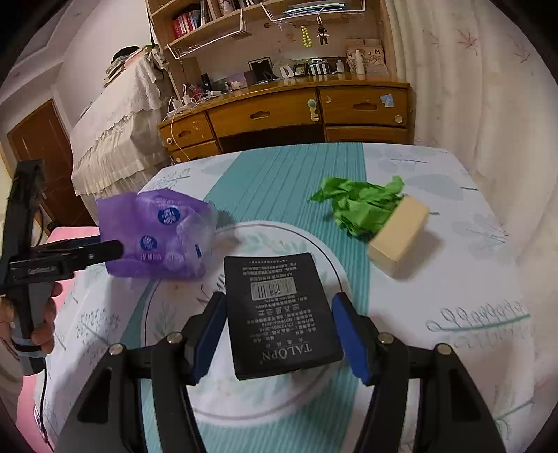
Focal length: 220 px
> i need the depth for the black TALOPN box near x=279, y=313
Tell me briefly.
It's 11.1 centimeters away.
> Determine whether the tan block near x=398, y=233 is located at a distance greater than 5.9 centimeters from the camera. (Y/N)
Y.
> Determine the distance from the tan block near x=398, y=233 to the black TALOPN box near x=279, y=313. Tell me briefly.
roughly 10.2 centimeters
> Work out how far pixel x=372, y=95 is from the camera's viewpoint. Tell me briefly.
I'd estimate 57.3 centimeters.
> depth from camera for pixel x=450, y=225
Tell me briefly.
17.2 centimeters from the camera.
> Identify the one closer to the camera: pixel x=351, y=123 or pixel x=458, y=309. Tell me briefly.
Should be pixel x=458, y=309.
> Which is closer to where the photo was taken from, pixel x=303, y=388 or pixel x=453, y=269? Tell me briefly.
pixel x=303, y=388
